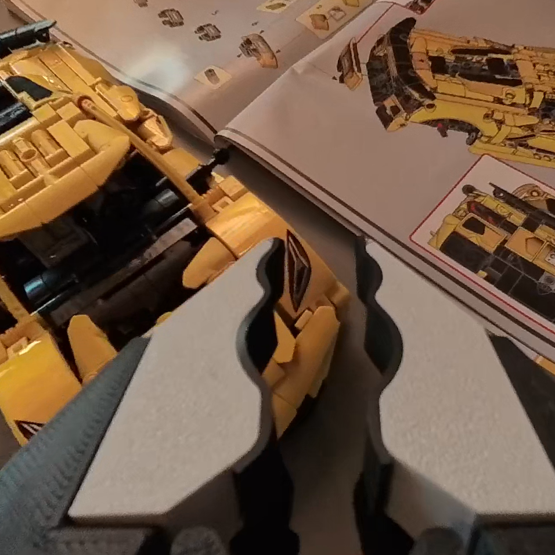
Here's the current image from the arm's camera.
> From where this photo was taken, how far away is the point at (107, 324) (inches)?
7.3 inches
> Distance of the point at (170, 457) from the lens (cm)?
7.2 centimetres
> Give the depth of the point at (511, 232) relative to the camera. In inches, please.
8.4 inches
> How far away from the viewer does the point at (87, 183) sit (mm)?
191 millimetres
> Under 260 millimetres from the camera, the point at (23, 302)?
yep
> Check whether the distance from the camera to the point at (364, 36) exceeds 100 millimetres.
yep
